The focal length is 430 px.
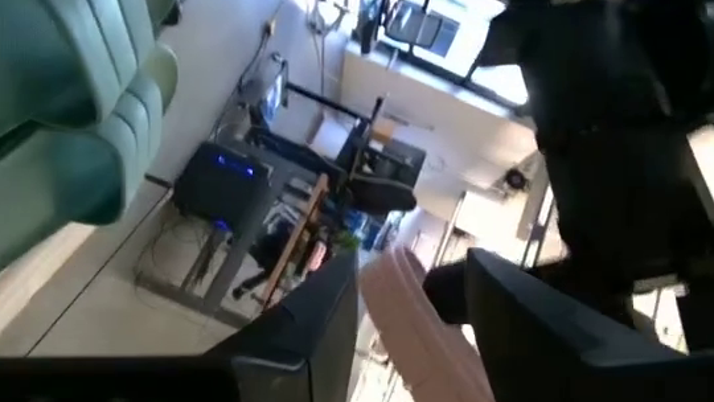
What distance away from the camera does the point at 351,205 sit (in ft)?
11.31

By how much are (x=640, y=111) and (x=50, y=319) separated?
9.324 ft

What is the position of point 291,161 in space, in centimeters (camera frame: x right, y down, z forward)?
(-50.0, -30.3, 333.2)

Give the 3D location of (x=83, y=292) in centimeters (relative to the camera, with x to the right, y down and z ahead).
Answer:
(-155.2, 52.2, 250.4)

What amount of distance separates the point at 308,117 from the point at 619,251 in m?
4.05

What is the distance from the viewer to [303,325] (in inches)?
2.63

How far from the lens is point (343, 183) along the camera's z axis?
336.3cm

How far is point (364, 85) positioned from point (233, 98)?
1.92 m

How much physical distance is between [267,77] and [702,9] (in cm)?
349.4

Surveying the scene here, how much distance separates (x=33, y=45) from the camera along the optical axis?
217mm

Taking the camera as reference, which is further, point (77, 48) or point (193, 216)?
point (193, 216)

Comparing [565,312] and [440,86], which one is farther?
[440,86]

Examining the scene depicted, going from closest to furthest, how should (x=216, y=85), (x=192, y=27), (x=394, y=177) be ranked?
1. (x=192, y=27)
2. (x=216, y=85)
3. (x=394, y=177)

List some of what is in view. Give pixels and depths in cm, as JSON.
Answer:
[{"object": "green slides", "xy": [40, 73], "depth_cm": 23.3}]

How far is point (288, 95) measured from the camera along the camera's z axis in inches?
150.29

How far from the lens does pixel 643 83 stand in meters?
0.20

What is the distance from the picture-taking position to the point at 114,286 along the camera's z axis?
2.79 m

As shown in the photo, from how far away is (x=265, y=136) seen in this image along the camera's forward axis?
3444 mm
